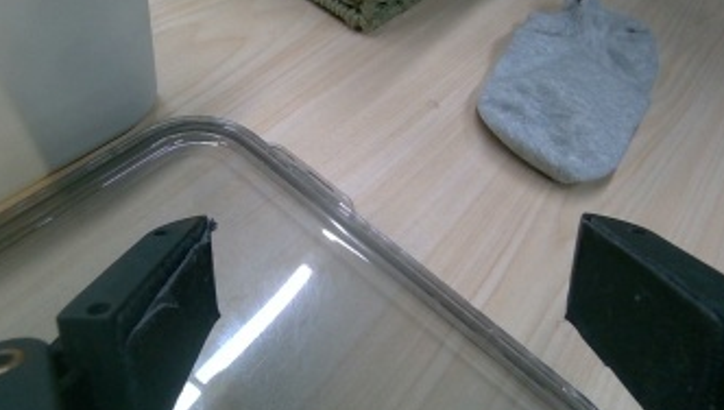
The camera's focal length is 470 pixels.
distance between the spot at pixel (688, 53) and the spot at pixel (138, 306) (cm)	34
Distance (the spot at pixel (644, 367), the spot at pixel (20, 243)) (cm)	17
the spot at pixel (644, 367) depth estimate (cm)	7
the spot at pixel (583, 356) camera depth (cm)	16
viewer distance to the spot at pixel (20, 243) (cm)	14
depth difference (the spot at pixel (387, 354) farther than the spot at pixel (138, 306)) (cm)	8
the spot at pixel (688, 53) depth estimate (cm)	29
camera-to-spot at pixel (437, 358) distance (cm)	15
